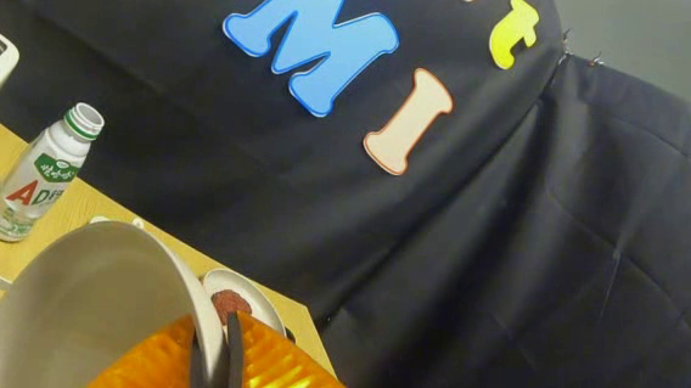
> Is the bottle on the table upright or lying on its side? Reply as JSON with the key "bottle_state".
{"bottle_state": "upright"}
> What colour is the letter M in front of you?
The letter M is blue.
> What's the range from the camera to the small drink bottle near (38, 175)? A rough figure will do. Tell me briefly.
Roughly 269 millimeters from the viewpoint.
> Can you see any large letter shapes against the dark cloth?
Yes, there are large letter shapes on the dark cloth.
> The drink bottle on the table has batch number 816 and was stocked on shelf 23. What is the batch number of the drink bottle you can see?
Batch number 816.
